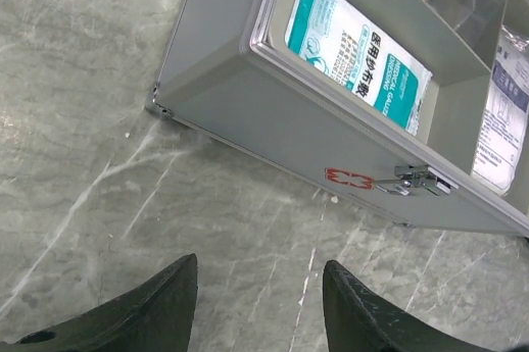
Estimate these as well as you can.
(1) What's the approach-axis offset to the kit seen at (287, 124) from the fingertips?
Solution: 8.1 cm
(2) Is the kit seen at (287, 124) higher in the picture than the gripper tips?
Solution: yes
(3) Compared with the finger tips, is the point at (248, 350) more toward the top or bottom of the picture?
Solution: bottom
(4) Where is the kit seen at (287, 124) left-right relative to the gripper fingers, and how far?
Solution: 1.1 cm right
